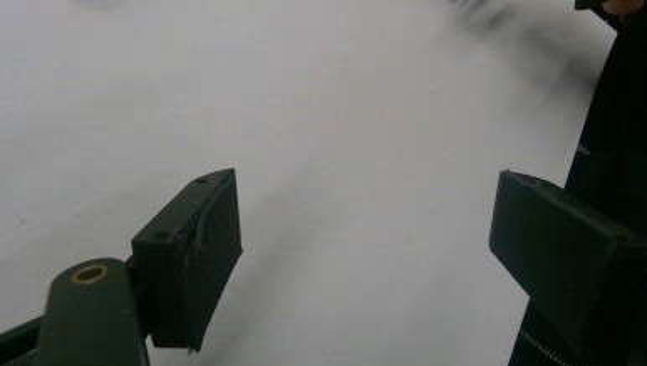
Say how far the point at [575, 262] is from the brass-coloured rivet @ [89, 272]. Just about 3.7 inches.
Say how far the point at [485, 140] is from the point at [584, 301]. Just about 7.7 inches.
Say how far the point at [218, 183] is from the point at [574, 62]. Just about 16.2 inches.
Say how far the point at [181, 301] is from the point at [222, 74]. Just about 5.9 inches.
